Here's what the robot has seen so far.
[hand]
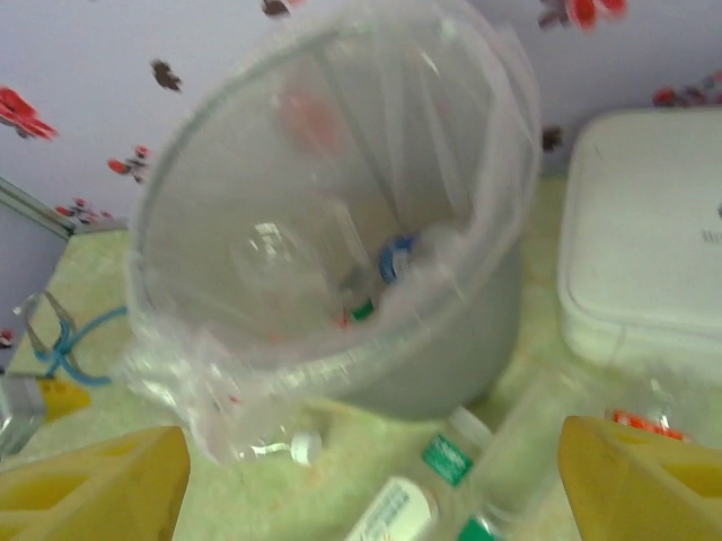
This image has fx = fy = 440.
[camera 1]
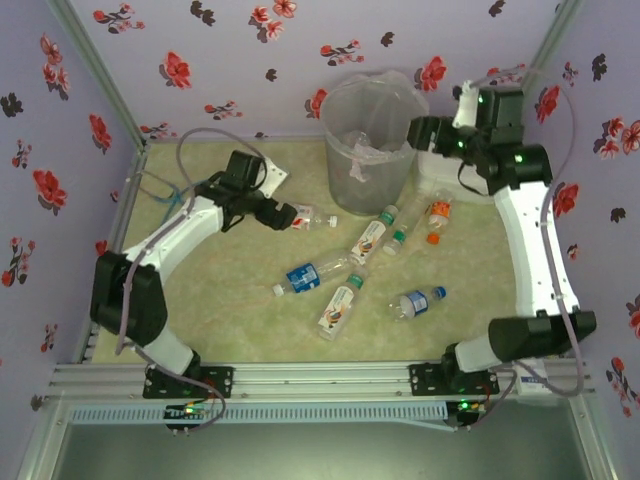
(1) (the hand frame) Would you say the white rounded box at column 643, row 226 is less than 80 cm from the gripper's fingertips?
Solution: yes
